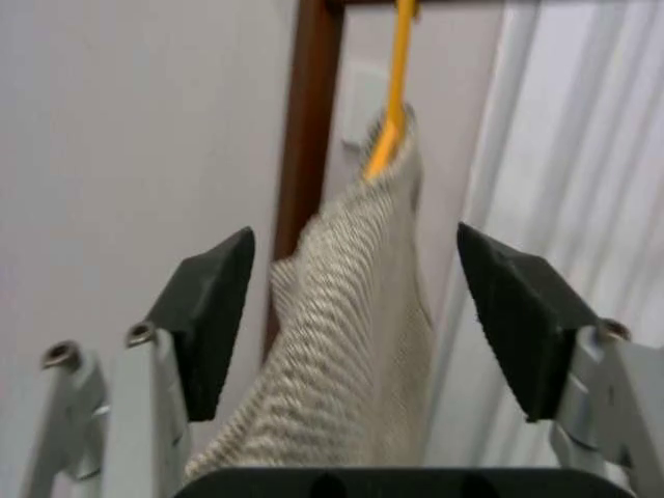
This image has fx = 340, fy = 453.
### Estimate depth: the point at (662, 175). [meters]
Around 0.387 m.

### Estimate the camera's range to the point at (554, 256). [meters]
Around 0.488 m.

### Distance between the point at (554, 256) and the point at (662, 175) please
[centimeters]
Around 13.7 cm.

